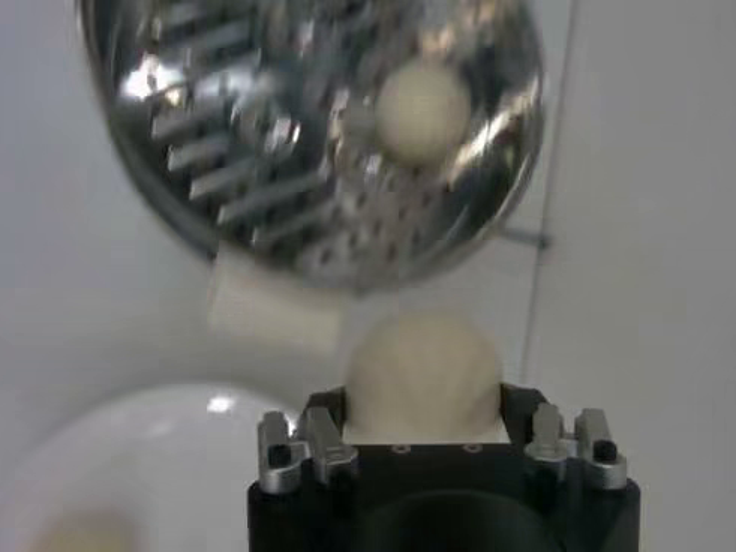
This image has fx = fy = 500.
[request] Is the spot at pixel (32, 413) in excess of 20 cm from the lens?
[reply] Yes
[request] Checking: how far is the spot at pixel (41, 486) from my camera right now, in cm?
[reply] 41 cm
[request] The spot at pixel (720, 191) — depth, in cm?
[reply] 68 cm
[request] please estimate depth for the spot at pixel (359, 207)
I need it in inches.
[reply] 15 in
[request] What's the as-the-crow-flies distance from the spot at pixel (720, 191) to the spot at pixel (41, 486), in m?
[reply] 0.88 m
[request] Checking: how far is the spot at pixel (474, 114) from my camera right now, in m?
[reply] 0.37 m
